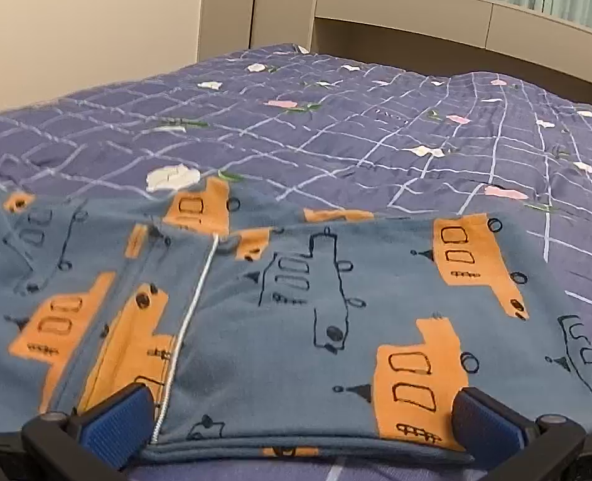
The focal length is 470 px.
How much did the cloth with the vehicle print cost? I can't tell its price from the photo.
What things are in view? A blue cloth with orange vehicles on it, a purple checked bedspread with flowers, a beige headboard and two gripper fingers are in view.
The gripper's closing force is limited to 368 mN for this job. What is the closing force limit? The closing force limit is 368 mN.
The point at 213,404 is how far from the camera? 0.5 ft
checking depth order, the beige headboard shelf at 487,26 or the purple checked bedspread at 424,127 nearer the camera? the purple checked bedspread
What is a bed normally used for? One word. Sleeping
